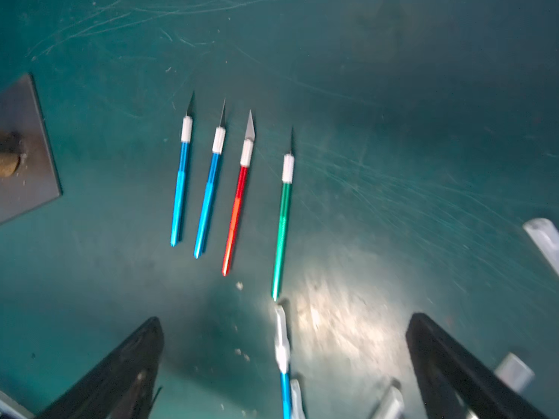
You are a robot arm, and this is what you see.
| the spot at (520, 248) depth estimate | 6.7 in |
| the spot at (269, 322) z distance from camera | 9.1 in |
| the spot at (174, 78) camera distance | 9.2 in |
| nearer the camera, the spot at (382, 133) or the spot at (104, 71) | The spot at (382, 133) |
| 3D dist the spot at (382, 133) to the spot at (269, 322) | 6.9 in |
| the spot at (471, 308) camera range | 7.2 in |
